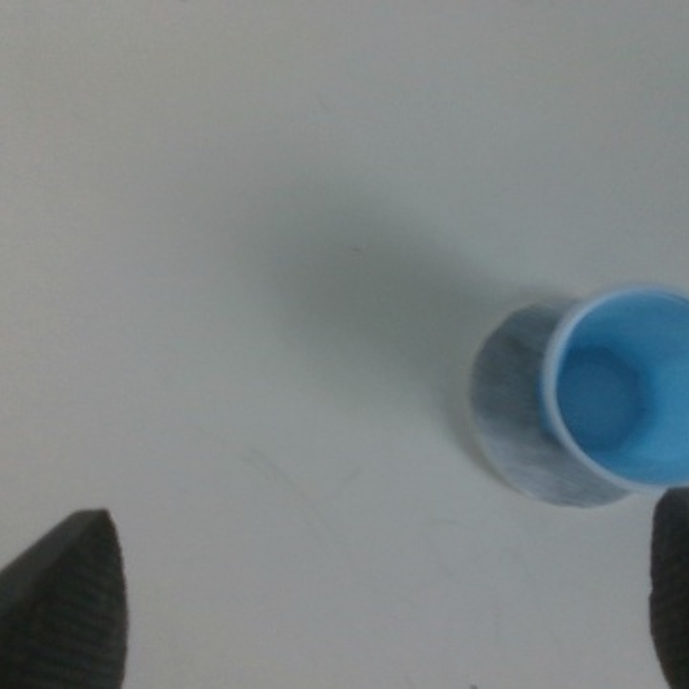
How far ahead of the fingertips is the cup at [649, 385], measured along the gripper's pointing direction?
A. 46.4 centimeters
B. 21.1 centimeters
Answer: B. 21.1 centimeters
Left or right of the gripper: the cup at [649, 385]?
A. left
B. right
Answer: B. right
